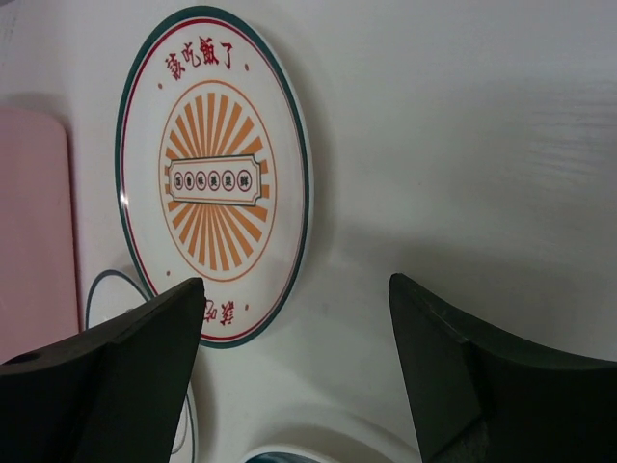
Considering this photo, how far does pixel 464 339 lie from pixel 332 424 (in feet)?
0.411

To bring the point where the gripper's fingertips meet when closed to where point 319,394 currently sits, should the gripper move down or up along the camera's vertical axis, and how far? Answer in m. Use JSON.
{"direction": "down", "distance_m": 0.060}

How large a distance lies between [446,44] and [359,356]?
127 millimetres

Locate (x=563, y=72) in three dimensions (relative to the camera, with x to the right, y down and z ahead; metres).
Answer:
(0.073, -0.046, 0.108)

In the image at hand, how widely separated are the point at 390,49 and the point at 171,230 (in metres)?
0.178

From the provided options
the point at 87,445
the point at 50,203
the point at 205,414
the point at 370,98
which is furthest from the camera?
the point at 50,203

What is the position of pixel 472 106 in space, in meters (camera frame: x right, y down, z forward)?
(0.054, -0.042, 0.125)

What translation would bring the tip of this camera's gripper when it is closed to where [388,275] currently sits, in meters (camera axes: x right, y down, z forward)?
(0.036, -0.003, 0.005)

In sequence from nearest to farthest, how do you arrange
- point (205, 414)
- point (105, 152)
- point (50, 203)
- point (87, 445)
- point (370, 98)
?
point (87, 445) < point (370, 98) < point (205, 414) < point (105, 152) < point (50, 203)

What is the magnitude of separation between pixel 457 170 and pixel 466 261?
32 mm

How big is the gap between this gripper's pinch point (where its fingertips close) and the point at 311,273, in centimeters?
3.2

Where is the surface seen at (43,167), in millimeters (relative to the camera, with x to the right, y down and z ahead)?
(-238, -60, 337)

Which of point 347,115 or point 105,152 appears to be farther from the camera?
point 105,152

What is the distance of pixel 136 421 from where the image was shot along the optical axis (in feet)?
0.295

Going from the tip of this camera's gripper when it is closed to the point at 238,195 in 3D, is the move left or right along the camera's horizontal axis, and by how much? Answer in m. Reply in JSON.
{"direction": "left", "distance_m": 0.033}

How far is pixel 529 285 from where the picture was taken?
121 mm

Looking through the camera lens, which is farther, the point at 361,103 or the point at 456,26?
the point at 361,103

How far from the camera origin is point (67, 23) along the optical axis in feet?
1.086

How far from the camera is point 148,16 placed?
245mm

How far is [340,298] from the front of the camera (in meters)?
0.171

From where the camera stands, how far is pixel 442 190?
13.5 cm

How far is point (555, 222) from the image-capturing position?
11.4 cm

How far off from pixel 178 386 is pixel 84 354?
4.8 cm

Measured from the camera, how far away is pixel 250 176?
0.194m

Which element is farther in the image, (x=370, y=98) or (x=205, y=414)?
(x=205, y=414)

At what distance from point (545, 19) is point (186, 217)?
0.201 m

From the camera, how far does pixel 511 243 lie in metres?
0.123
